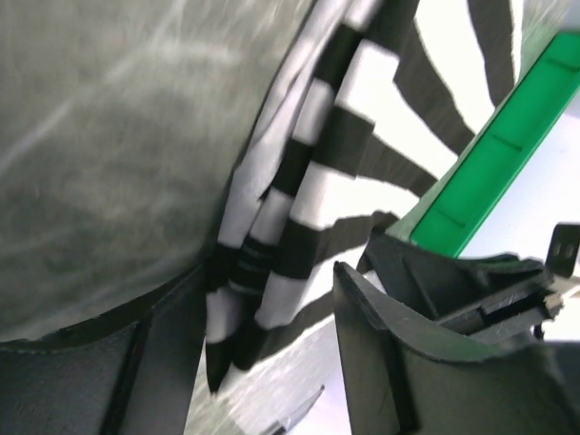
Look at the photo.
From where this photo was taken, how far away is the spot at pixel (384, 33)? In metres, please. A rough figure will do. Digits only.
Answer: 0.11
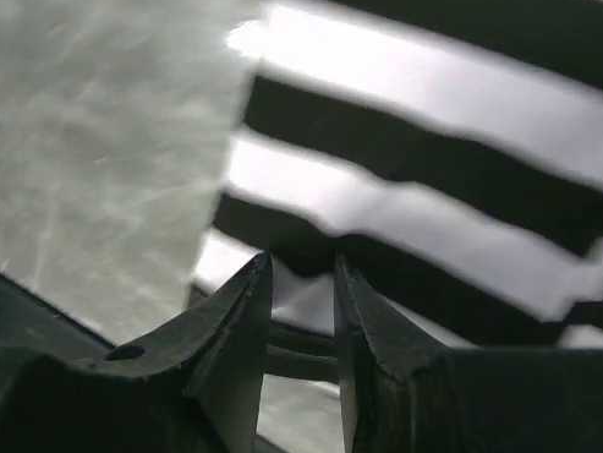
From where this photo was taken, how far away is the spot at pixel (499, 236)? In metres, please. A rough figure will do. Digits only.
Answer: 0.13
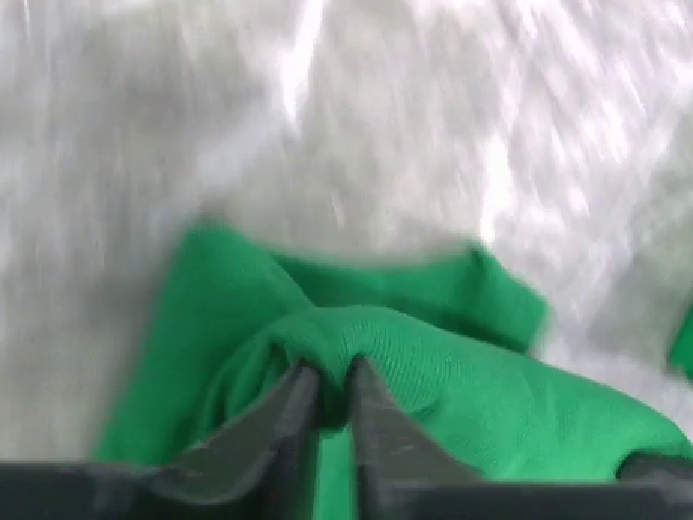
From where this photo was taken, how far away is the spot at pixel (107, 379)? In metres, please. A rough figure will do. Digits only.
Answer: 0.19
